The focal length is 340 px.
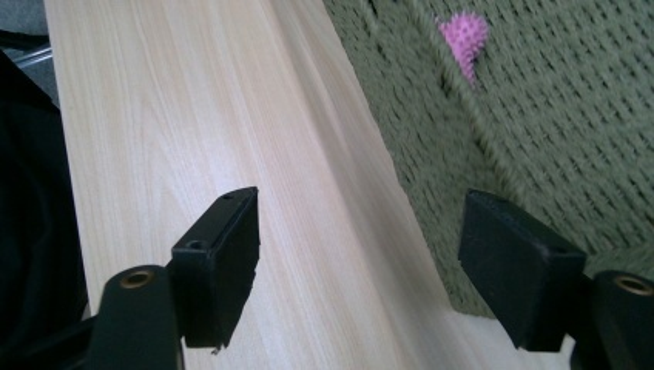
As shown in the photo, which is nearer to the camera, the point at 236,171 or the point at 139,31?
the point at 236,171

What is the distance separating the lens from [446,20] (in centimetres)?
25.9

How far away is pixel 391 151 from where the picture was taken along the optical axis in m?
0.227

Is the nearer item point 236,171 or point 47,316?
point 236,171

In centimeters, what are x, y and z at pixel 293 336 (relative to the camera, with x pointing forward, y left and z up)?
(21.0, 2.1, -9.6)

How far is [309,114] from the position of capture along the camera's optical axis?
0.254 m

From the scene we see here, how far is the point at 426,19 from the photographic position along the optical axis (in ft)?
0.408

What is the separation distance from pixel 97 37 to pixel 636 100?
1.398ft

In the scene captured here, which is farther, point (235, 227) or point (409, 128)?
point (409, 128)

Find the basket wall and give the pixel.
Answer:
(465,176)

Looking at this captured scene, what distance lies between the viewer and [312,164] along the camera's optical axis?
24.3 centimetres

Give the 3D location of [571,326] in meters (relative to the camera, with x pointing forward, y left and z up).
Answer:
(0.067, -0.050, -0.029)

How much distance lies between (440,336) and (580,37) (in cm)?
23.6

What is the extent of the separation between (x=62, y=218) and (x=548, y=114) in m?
0.420

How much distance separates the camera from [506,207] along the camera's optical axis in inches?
3.27

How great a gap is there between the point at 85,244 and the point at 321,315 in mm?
178

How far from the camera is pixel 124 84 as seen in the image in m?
0.279

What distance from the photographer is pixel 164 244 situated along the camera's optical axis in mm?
235
